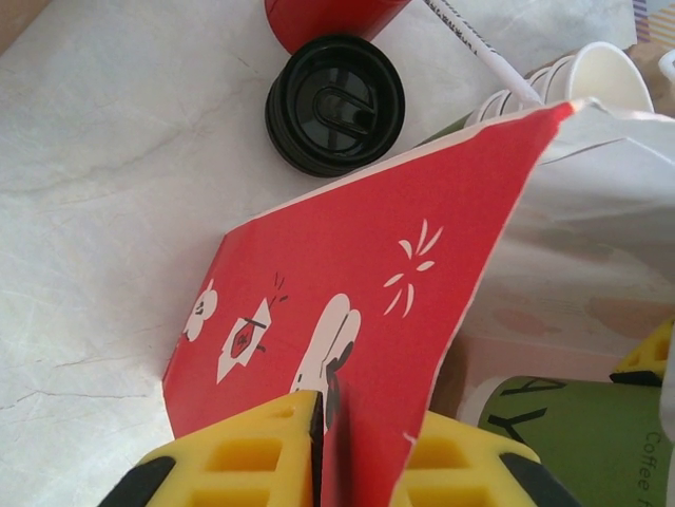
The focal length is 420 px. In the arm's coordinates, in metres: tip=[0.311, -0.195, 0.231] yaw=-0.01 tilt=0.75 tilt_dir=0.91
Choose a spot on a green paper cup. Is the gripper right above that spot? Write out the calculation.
Green paper cup: at (575, 423)
Spot straight below the gripper: (262, 379)
Offset right in the picture ≈ 0.120 m
Offset up in the picture ≈ -0.024 m
Picture right, in the arm's axes = (cos(yaw), sin(yaw)) = (cos(-0.01), sin(-0.01)) = (1.000, -0.010)
Picture up, in the arm's axes = (-sin(yaw), cos(yaw)) = (0.010, 1.000)
Move = offset right × picture right + offset up × picture up = 0.120 × (1.000, -0.010) + (-0.024) × (0.010, 1.000) = (0.120, -0.025) m
Target = tip + move = (0.311, -0.195) + (0.120, -0.025) = (0.431, -0.220) m
Distance to move = √(0.120² + (-0.025)²) = 0.123 m
Lined up (within 0.02 m)? 0.123 ≥ 0.02, so no
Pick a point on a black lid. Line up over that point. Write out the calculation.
Black lid: at (335, 104)
Spot straight below the gripper: (262, 379)
Offset right in the picture ≈ 0.094 m
Offset up in the picture ≈ 0.166 m
Picture right, in the arm's axes = (cos(yaw), sin(yaw)) = (cos(-0.01), sin(-0.01)) = (1.000, -0.010)
Picture up, in the arm's axes = (-sin(yaw), cos(yaw)) = (0.010, 1.000)
Move = offset right × picture right + offset up × picture up = 0.094 × (1.000, -0.010) + 0.166 × (0.010, 1.000) = (0.096, 0.165) m
Target = tip + move = (0.311, -0.195) + (0.096, 0.165) = (0.407, -0.030) m
Distance to move = √(0.096² + 0.165²) = 0.191 m
Lined up before the move (within 0.02 m)? 0.191 ≥ 0.02, so no
